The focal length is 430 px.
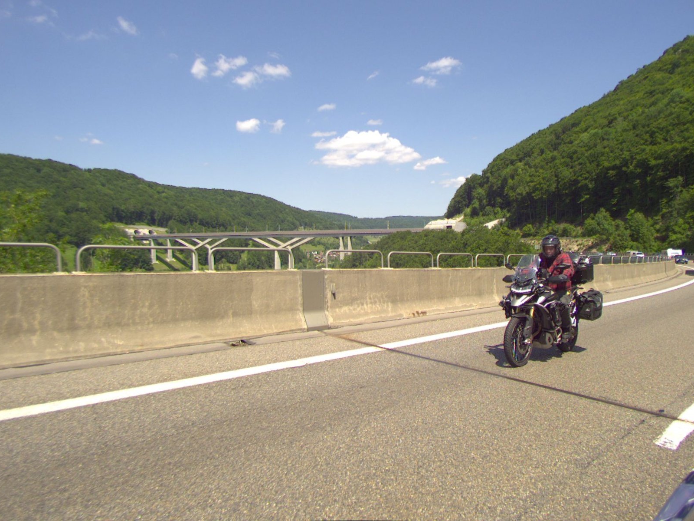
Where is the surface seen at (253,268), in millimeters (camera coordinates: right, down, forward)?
(-1719, 146, 7962)

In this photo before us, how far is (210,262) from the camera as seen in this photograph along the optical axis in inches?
298

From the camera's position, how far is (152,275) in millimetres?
6897

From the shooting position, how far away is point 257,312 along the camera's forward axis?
315 inches

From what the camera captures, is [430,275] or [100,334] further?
[430,275]

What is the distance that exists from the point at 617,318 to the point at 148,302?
10125mm

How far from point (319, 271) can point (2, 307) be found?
16.5 ft

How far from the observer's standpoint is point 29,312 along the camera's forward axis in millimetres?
5941

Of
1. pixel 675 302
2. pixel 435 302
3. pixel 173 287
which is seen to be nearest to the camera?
pixel 173 287

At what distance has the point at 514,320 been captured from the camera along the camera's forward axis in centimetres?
588

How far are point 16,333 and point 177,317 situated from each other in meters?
2.04

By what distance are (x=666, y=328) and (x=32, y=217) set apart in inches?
857

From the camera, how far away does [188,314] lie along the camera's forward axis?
7224 mm

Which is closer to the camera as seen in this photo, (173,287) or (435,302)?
(173,287)

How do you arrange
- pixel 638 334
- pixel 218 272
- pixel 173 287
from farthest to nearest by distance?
pixel 638 334, pixel 218 272, pixel 173 287

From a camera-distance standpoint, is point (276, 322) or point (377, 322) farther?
point (377, 322)

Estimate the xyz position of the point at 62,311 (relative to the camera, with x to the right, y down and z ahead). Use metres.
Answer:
(-3.98, 0.69, 6.16)

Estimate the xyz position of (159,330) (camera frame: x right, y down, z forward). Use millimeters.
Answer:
(-2953, 1056, 6890)

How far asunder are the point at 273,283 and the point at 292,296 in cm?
50

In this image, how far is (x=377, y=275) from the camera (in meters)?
9.90

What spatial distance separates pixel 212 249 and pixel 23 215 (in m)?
13.0

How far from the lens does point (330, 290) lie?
29.6 feet

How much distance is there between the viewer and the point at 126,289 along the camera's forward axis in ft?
21.8
